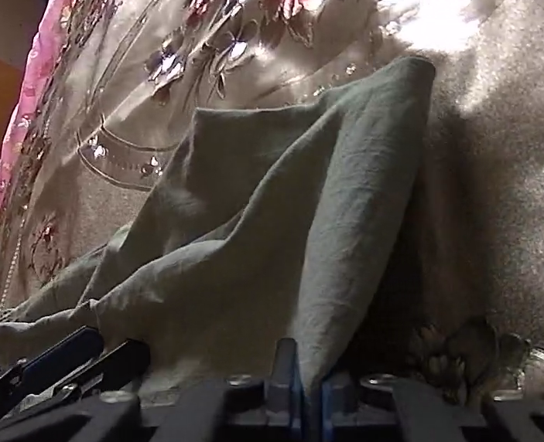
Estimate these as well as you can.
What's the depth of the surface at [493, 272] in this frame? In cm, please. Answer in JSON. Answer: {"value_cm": 15.6}
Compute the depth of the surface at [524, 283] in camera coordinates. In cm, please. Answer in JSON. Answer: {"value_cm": 14.7}
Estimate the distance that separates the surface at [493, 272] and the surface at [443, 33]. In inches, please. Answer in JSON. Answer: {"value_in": 3.7}
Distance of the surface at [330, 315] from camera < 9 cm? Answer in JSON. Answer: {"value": false}
